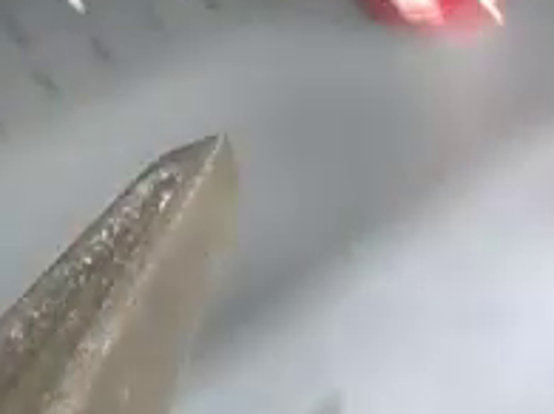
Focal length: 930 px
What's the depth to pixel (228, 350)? Approx. 11.8 inches
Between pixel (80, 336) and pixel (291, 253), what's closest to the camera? Pixel (80, 336)
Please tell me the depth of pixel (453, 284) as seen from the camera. Approx. 11.9 inches
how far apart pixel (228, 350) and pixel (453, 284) Approx. 2.9 inches
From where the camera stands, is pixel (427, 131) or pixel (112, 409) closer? Pixel (112, 409)
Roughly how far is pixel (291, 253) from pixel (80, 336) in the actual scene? Approx. 9.0 inches
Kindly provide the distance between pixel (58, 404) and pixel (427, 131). Approx. 11.1 inches
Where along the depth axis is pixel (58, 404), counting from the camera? Approx. 3.5 inches
